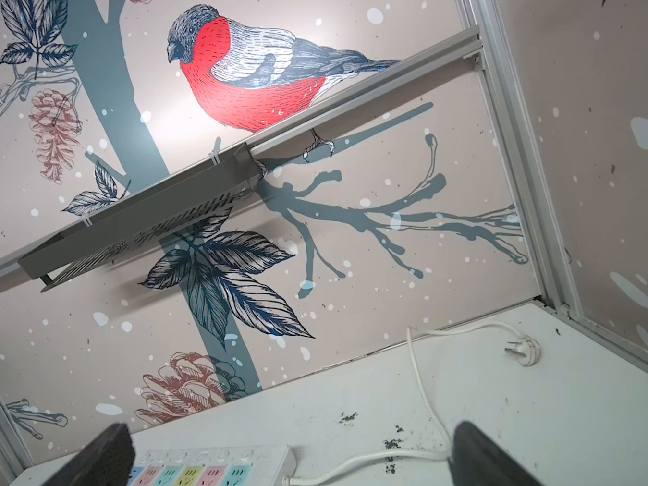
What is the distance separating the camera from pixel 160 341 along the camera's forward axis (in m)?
0.663

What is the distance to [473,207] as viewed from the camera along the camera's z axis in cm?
60.2

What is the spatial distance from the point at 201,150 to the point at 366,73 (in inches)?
12.76

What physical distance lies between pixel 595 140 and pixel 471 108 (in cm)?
20.2

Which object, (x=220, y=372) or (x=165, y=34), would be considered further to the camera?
(x=220, y=372)

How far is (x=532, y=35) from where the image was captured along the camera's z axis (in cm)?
44.8

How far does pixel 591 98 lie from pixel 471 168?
0.662ft

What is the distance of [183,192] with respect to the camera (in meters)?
0.445

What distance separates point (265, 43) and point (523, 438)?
64.1 centimetres

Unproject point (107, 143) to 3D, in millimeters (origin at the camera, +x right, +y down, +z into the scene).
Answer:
(-432, -185, 606)

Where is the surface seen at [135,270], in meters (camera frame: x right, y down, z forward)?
(-0.401, 0.054, 0.644)

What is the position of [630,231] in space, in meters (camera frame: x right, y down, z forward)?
(0.350, -0.011, 0.414)

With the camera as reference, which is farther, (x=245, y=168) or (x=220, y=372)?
(x=220, y=372)

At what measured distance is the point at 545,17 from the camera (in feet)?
1.363

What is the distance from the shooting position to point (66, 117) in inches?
23.61

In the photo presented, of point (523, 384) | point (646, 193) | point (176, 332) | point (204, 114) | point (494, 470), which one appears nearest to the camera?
point (494, 470)

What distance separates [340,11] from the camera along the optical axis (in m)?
0.557

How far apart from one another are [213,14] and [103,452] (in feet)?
2.198

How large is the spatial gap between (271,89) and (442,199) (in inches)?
14.03

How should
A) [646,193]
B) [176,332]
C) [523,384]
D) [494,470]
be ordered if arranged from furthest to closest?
[176,332] → [523,384] → [646,193] → [494,470]

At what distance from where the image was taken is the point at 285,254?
632 mm

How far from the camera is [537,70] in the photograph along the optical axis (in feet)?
1.533
